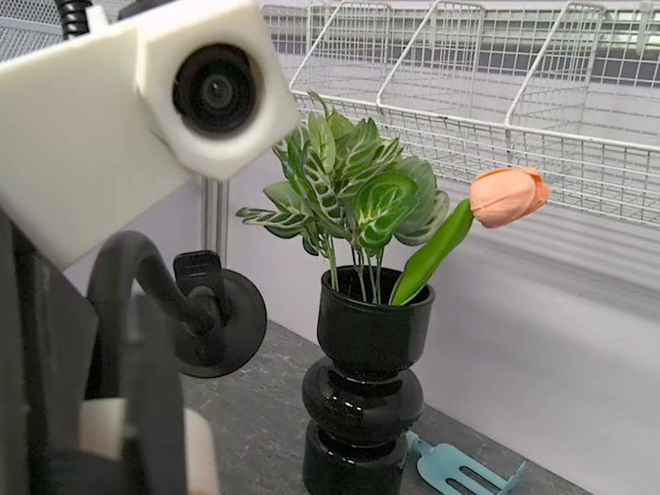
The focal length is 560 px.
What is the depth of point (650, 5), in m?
0.458
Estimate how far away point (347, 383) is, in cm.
46.3
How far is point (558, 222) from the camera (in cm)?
55.8
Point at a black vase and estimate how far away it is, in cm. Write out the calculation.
Position in the image: (363, 386)
Opposite edges: (303, 387), (422, 405)
Size in pixels = sqrt((422 - 303)^2 + (405 - 387)^2) = 120 px
Actual size: about 10.2 cm
Depth = focal length * actual size / size in pixels = 560 * 10.2 / 120 = 47.6 cm
